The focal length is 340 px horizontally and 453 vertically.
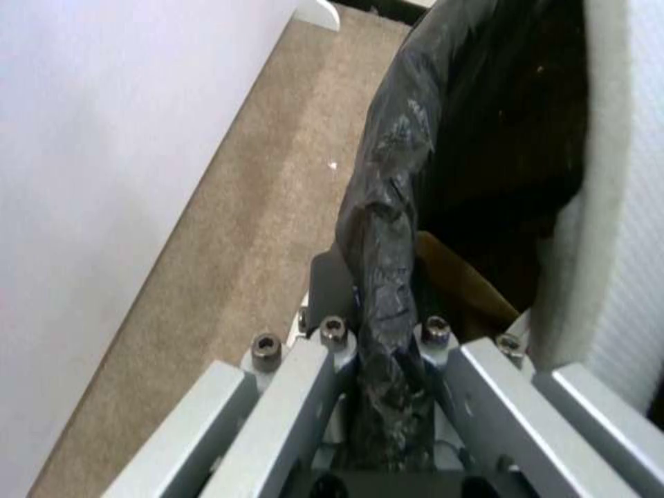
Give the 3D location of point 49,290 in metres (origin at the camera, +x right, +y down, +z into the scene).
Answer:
(-0.332, 0.039, 0.397)

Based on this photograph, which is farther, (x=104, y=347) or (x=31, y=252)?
(x=104, y=347)

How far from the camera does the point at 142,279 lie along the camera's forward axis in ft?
1.841

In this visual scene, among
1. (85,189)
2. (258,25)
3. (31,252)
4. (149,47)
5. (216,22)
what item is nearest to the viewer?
(31,252)

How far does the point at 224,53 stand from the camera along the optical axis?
0.666 meters

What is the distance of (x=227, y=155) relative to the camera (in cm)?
73.2

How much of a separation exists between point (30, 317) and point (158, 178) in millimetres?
226

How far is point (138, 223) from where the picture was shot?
1.721 ft

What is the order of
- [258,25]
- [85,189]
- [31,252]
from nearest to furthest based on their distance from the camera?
1. [31,252]
2. [85,189]
3. [258,25]

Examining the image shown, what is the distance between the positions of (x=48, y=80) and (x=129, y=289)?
260mm

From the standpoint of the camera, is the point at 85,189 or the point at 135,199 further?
the point at 135,199

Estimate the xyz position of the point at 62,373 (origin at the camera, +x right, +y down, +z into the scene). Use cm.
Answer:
(-35.2, 12.5, 44.2)

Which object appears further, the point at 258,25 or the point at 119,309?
the point at 258,25

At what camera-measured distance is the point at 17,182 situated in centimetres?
33.7

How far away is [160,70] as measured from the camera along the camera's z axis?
0.503 meters

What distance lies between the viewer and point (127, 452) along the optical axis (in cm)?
46.7

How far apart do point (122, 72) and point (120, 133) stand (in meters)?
0.058

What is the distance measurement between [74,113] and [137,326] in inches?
10.45

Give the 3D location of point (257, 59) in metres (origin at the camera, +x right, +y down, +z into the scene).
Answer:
(-0.178, -0.338, 0.819)

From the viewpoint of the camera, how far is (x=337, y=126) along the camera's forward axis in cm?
81.5

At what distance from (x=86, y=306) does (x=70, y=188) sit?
129 millimetres

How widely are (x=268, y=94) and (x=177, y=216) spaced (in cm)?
34.4

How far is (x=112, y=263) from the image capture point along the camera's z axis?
19.20 inches
